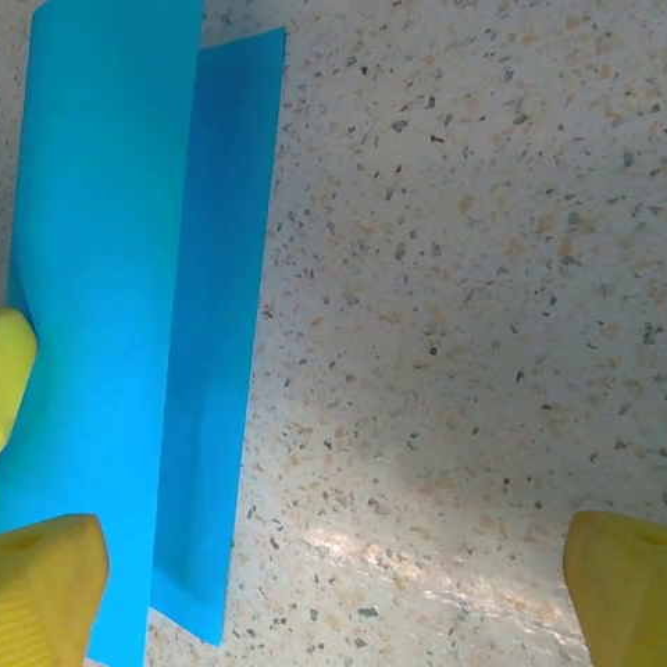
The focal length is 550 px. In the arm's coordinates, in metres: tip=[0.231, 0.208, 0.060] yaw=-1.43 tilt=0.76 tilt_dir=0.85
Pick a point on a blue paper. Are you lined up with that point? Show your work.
Blue paper: pixel (242, 72)
Where the gripper would land if lowered vertically: (441, 492)
Offset right in the picture ≈ -0.063 m
Offset up in the picture ≈ 0.129 m
Picture right, in the arm's axes = (cos(yaw), sin(yaw)) = (cos(-1.43), sin(-1.43)) = (0.140, -0.990)
Picture up, in the arm's axes = (-sin(yaw), cos(yaw)) = (0.990, 0.140)
Move = offset right × picture right + offset up × picture up = -0.063 × (0.140, -0.990) + 0.129 × (0.990, 0.140) = (0.119, 0.080) m
Goal = tip + move = (0.231, 0.208) + (0.119, 0.080) = (0.350, 0.288) m
Length of the move = √(0.119² + 0.080²) = 0.143 m
Lined up (within 0.02 m)? 0.143 ≥ 0.02, so no
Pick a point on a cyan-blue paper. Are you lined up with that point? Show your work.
Cyan-blue paper: pixel (149, 142)
Where the gripper would land if lowered vertically: (441, 492)
Offset right in the picture ≈ -0.068 m
Offset up in the picture ≈ 0.095 m
Picture right, in the arm's axes = (cos(yaw), sin(yaw)) = (cos(-1.43), sin(-1.43)) = (0.140, -0.990)
Picture up, in the arm's axes = (-sin(yaw), cos(yaw)) = (0.990, 0.140)
Move = offset right × picture right + offset up × picture up = -0.068 × (0.140, -0.990) + 0.095 × (0.990, 0.140) = (0.085, 0.081) m
Goal = tip + move = (0.231, 0.208) + (0.085, 0.081) = (0.316, 0.289) m
Length of the move = √(0.085² + 0.081²) = 0.117 m
Lined up (within 0.02 m)? 0.117 ≥ 0.02, so no
